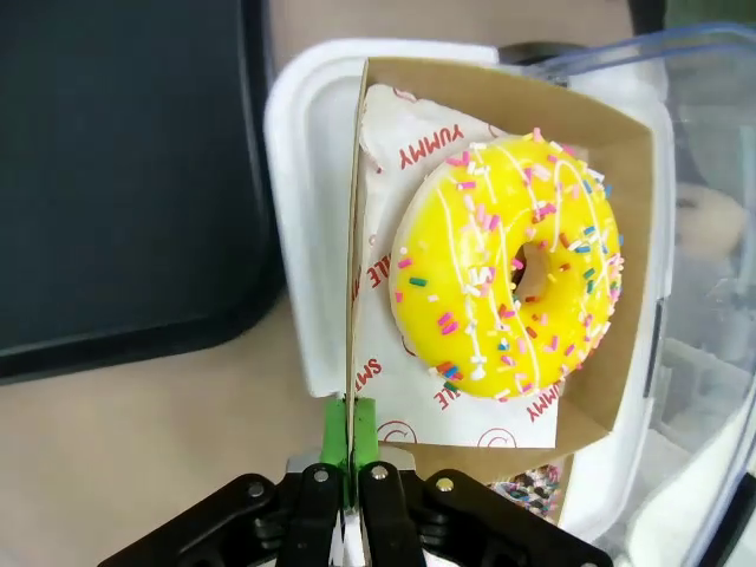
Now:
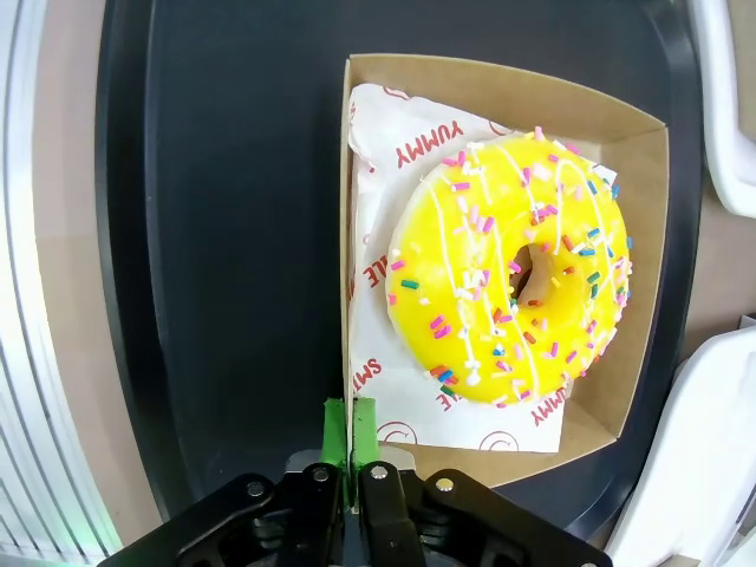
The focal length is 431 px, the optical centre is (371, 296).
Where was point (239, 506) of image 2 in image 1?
on the gripper
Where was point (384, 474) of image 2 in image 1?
on the gripper
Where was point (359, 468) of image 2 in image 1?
on the gripper
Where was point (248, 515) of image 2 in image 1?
on the gripper
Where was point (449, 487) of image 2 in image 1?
on the gripper
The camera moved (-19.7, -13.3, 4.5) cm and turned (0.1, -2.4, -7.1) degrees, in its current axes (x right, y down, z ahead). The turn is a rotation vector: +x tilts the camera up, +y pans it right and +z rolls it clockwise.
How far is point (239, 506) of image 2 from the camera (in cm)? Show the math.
In image 1: it moves with the camera, so can't triangulate
Estimated depth ≈ 8.4 cm
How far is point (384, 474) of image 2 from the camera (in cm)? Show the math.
In image 1: it moves with the camera, so can't triangulate
Estimated depth ≈ 9.5 cm
